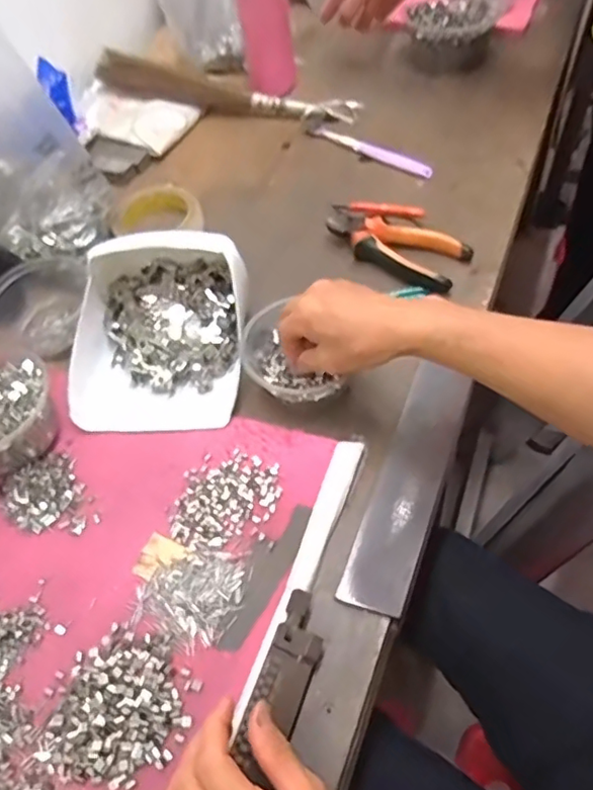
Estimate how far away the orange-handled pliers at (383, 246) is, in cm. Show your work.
Edge pixels: (326, 221), (452, 283)
Actual size across the line of sight ≈ 14.4 cm
Size in pixels = √((452 - 326)² + (283 - 221)²) = 140 px
Focal length ≈ 600 px
Distance from the camera = focal length × actual size / size in pixels = 600 × 14.4 / 140 = 61.7 cm
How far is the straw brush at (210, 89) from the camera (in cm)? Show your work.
Edge pixels: (96, 67), (354, 121)
Actual size across the line of sight ≈ 33.9 cm
Size in pixels = √((354 - 96)² + (121 - 67)²) = 264 px
Distance from the camera = focal length × actual size / size in pixels = 600 × 33.9 / 264 = 77.0 cm
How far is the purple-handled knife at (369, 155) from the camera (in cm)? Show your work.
Edge pixels: (307, 129), (432, 174)
Actual size across the line of sight ≈ 15.8 cm
Size in pixels = √((432 - 307)² + (174 - 129)²) = 133 px
Distance from the camera = focal length × actual size / size in pixels = 600 × 15.8 / 133 = 71.3 cm
